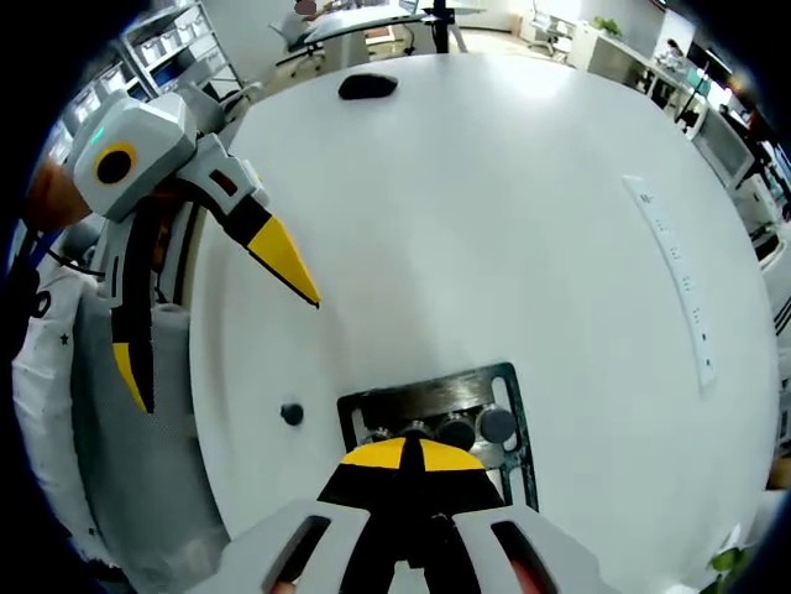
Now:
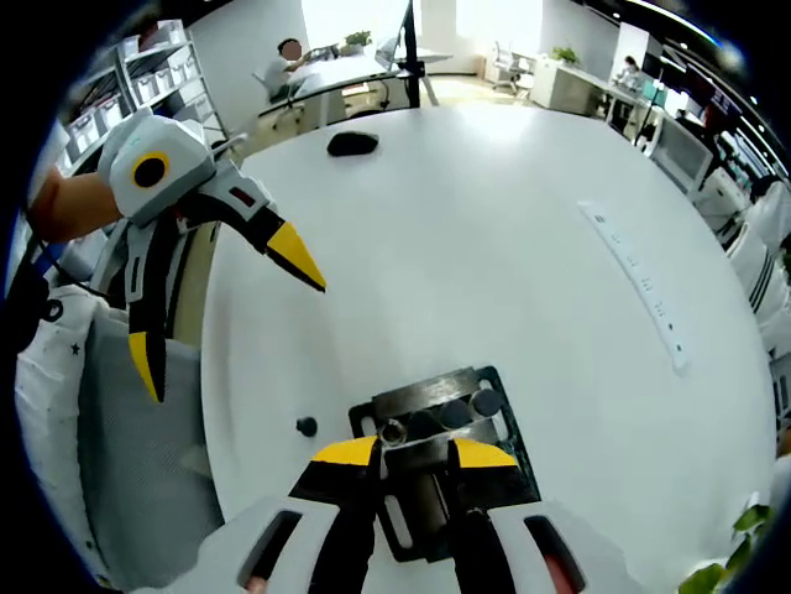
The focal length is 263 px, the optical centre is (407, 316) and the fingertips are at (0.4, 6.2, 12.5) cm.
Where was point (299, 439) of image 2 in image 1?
[287, 428]
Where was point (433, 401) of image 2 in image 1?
[432, 410]
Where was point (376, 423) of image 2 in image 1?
[368, 419]
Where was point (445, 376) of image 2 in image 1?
[451, 379]
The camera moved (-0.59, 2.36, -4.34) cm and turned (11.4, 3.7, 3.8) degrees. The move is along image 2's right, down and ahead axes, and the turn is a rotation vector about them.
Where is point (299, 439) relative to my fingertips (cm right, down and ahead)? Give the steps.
Match in image 1: (287, 428)
Lens distortion: noticeable, but triangulation still works here
Without the rotation = (287, 428) rotated by (-11.4, -3.7, -3.8) degrees = (260, 512)
Disparity in y = 512 - 439 = 73 px
Pixels from centre = 512 - 316 = 196 px
Depth = (focal length * move down - pixels from centre * move ahead) / disparity = (263 * 2.36 - 196 * (-4.34)) / 73 = (620.68 - (-850.64)) / 73 = 1471.32 / 73 = 20.2 cm
Right of the camera ~ -9.6 cm
Down from the camera ~ 11.1 cm
Offset = (right, down, depth) - fingertips = (-9.6, 11.1, 20.2) - (0.4, 6.2, 12.5) = (-10.0, 4.9, 7.7) cm
If I closed now, would that point be between the fingertips? no
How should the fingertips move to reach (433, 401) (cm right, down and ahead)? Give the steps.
Match in image 1: (432, 410)
Lens distortion: small
Without the rotation = (432, 410) rotated by (-11.4, -3.7, -3.8) degrees = (425, 472)
Disparity in y = 472 - 401 = 71 px
Pixels from centre = 472 - 316 = 156 px
Depth = (focal length * move down - pixels from centre * move ahead) / disparity = (263 * 2.36 - 156 * (-4.34)) / 71 = (620.68 - (-677.04)) / 71 = 1297.72 / 71 = 18.3 cm
Right of the camera ~ 1.8 cm
Down from the camera ~ 6.2 cm
Offset = (right, down, depth) - fingertips = (1.8, 6.2, 18.3) - (0.4, 6.2, 12.5) = (1.4, 0.0, 5.8) cm
If I closed now, would that point be between the fingertips? no
